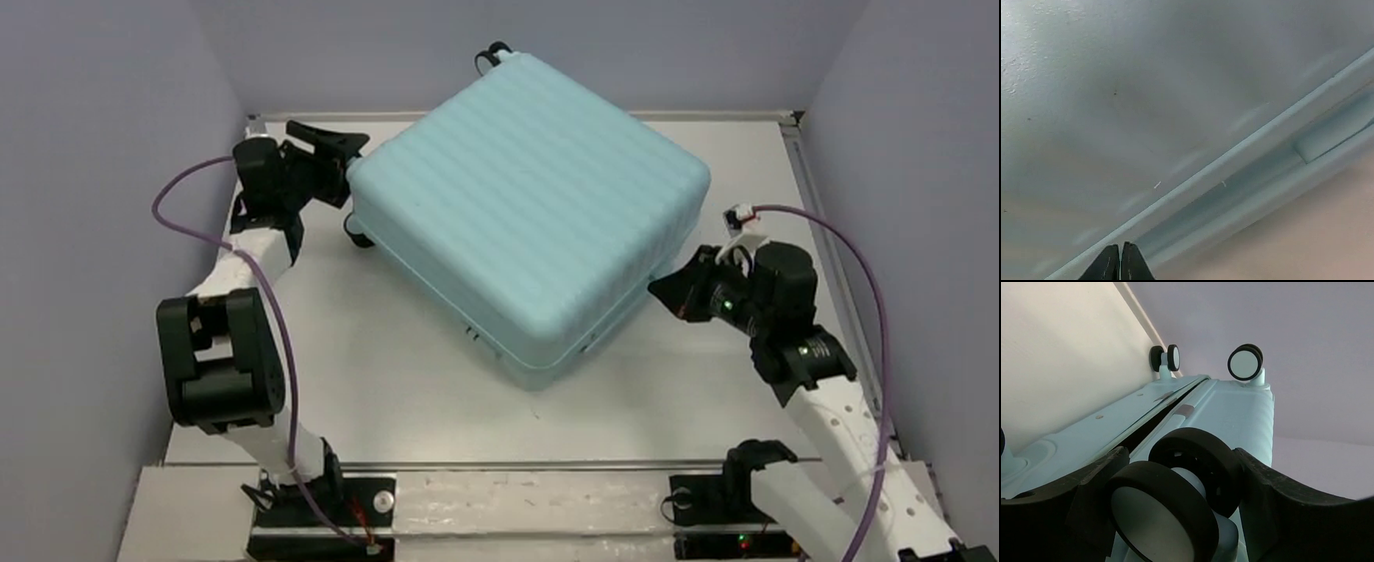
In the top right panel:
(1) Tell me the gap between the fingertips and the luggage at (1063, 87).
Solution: 6.3 cm
